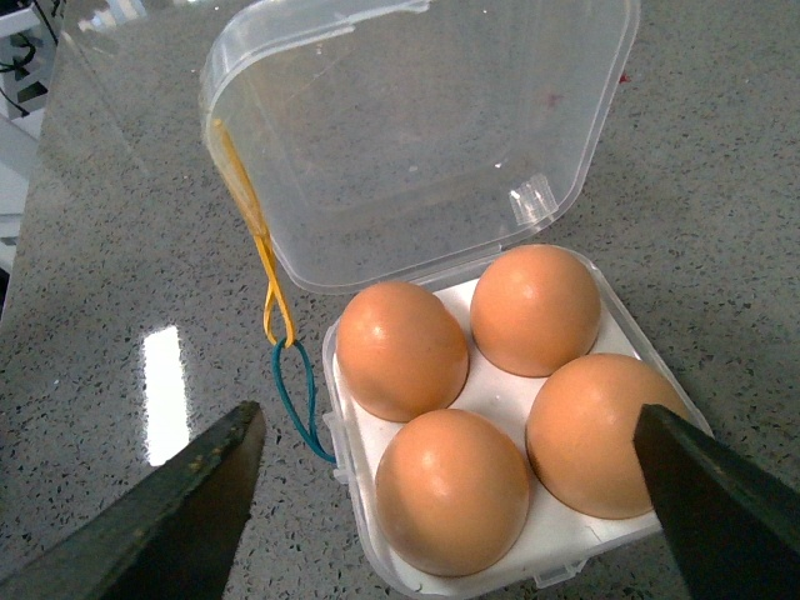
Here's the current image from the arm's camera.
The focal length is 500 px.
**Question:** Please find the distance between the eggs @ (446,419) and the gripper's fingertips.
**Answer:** ~2.5 centimeters

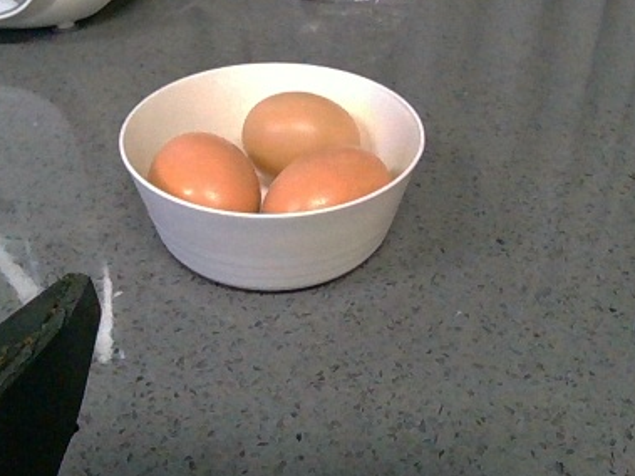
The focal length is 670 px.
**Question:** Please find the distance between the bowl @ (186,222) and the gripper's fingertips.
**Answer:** ~13.5 centimeters

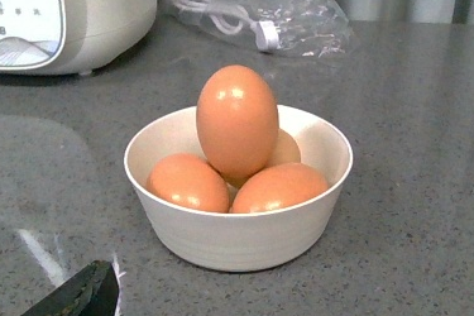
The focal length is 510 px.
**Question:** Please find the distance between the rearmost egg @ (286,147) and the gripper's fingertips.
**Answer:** ~18.9 centimeters

